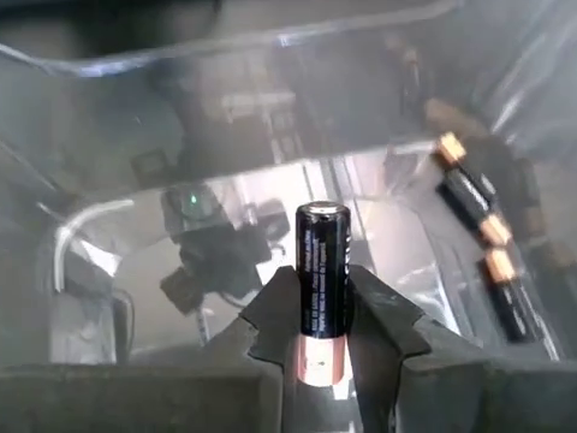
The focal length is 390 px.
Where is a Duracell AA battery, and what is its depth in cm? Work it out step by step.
Position in the image: (321, 215)
Edge pixels: (322, 202), (322, 385)
Size in the image = 385 - 202 = 183 px
Actual size ≈ 4.7 cm
Distance = focal length * actual size / size in the image = 390 * 4.7 / 183 = 10.0 cm
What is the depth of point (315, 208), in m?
0.10
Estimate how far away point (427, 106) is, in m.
0.24
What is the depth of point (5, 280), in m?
0.19
